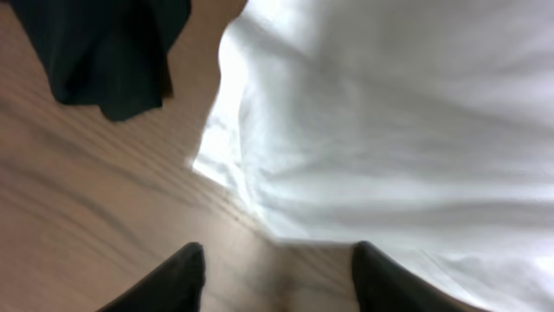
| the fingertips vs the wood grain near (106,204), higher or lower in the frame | Lower. |
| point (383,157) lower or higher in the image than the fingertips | Higher. |
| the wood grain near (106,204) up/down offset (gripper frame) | Down 6.2cm. |
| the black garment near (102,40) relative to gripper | Left 9.7cm, up 6.2cm and forward 9.6cm. |
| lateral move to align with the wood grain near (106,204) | Left 13.9cm. |
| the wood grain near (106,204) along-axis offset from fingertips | 11.5cm. |
